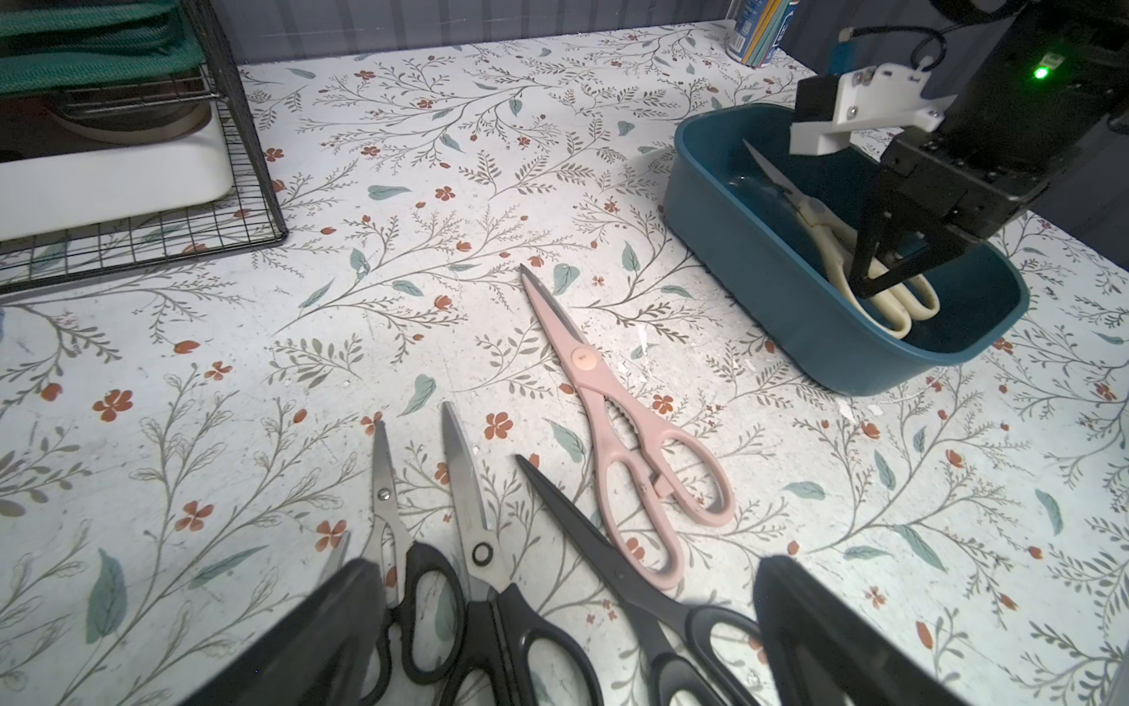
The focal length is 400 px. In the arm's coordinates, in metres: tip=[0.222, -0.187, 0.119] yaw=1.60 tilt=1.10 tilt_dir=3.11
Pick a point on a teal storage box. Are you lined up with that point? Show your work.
Teal storage box: at (732, 245)
Where the gripper would land, going straight down: (536, 614)
Offset right in the image ≈ 0.127 m
Offset up in the image ≈ 0.205 m
Image right, in the arm's axes = (cos(yaw), sin(yaw)) = (cos(1.60), sin(1.60)) = (-0.029, 1.000)
Image up, in the arm's axes = (-sin(yaw), cos(yaw)) = (-1.000, -0.029)
Move = offset right × image right + offset up × image up = 0.127 × (-0.029, 1.000) + 0.205 × (-1.000, -0.029) = (-0.209, 0.121) m
Goal = tip + move = (0.222, -0.187) + (-0.209, 0.121) = (0.013, -0.066) m
Length of the move = √((-0.209)² + 0.121²) = 0.241 m
Lined up (within 0.02 m)? 0.241 ≥ 0.02, so no
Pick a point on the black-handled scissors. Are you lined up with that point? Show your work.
Black-handled scissors: at (488, 587)
Where the gripper would land, going straight down: (536, 614)
Offset right in the image ≈ -0.022 m
Offset up in the image ≈ 0.010 m
Image right, in the arm's axes = (cos(yaw), sin(yaw)) = (cos(1.60), sin(1.60)) = (-0.029, 1.000)
Image up, in the arm's axes = (-sin(yaw), cos(yaw)) = (-1.000, -0.029)
Move = offset right × image right + offset up × image up = -0.022 × (-0.029, 1.000) + 0.010 × (-1.000, -0.029) = (-0.009, -0.022) m
Goal = tip + move = (0.222, -0.187) + (-0.009, -0.022) = (0.213, -0.209) m
Length of the move = √((-0.009)² + (-0.022)²) = 0.024 m
Lined up (within 0.02 m)? 0.024 ≥ 0.02, so no
